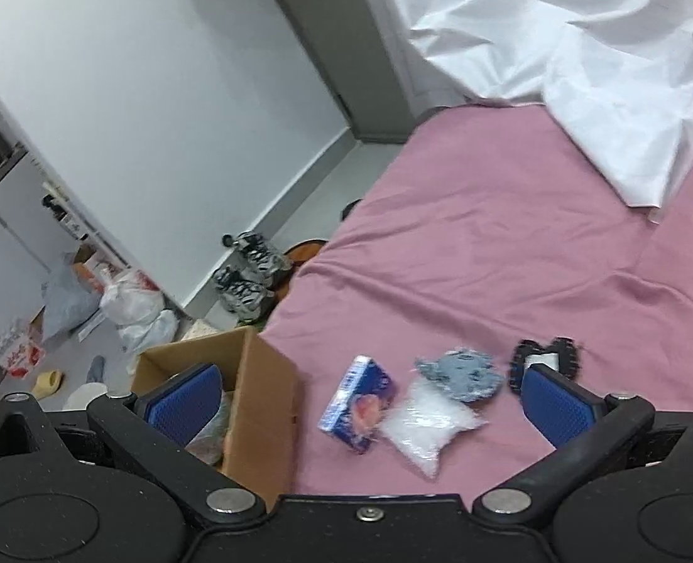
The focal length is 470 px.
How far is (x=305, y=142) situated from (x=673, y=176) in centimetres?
135.9

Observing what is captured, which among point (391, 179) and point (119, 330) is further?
point (119, 330)

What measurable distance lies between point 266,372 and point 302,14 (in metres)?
1.340

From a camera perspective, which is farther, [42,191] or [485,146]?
[42,191]

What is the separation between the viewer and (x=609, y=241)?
1.208 feet

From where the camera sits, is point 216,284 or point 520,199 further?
point 216,284

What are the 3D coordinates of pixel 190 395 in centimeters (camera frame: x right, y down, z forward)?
(-3.8, 2.8, 10.9)

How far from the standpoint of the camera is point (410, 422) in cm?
34.1

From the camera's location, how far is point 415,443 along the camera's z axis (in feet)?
1.077

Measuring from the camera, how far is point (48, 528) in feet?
0.150

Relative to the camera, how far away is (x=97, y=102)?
3.549ft

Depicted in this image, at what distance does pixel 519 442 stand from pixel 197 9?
1399 mm

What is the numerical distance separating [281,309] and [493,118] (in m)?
0.361

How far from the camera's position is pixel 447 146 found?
58.1 centimetres

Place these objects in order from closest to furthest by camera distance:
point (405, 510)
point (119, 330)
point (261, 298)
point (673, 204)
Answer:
point (405, 510)
point (673, 204)
point (261, 298)
point (119, 330)

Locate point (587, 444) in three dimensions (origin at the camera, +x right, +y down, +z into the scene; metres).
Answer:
(0.041, 0.029, 0.070)

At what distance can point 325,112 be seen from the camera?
159.3 cm

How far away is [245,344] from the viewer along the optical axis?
388 mm

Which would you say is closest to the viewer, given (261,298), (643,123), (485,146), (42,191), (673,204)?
(673,204)

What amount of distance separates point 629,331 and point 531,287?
0.100 metres

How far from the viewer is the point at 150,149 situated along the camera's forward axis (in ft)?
4.025

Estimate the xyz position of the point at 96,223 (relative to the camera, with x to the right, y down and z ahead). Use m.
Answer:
(-0.714, -0.154, 1.197)

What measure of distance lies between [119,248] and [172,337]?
1.057 feet
